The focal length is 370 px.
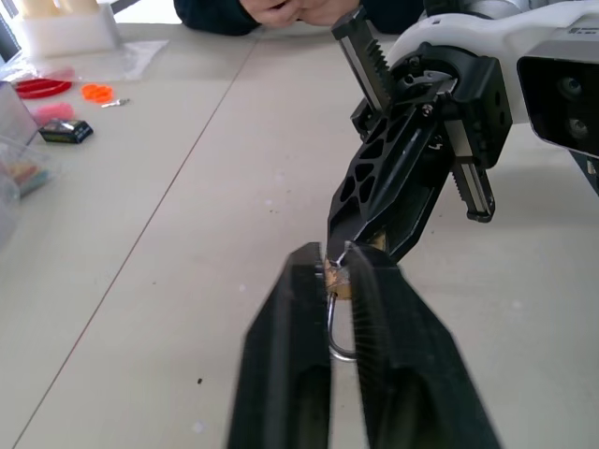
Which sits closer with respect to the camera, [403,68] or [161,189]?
[403,68]

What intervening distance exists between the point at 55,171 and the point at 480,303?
38.8cm

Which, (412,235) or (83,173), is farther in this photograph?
(83,173)

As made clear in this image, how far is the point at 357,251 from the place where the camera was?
3.60 inches

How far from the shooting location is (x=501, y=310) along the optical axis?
0.233 m

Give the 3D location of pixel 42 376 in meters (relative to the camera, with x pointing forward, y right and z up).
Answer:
(0.215, -0.152, -0.089)

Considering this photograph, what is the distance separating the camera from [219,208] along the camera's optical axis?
0.313m

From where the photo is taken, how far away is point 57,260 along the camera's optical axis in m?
0.278

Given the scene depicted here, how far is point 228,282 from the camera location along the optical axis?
26.0 cm

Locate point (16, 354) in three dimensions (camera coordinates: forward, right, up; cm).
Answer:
(22.5, -17.5, -8.0)

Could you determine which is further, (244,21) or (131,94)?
(244,21)

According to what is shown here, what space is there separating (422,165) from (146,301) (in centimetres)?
20.0

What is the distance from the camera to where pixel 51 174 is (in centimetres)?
35.3

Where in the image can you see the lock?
[336,279]

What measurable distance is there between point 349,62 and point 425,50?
1.35 inches

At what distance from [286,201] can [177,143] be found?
0.151m

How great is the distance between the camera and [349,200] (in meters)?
0.138

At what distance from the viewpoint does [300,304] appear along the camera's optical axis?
0.069 m
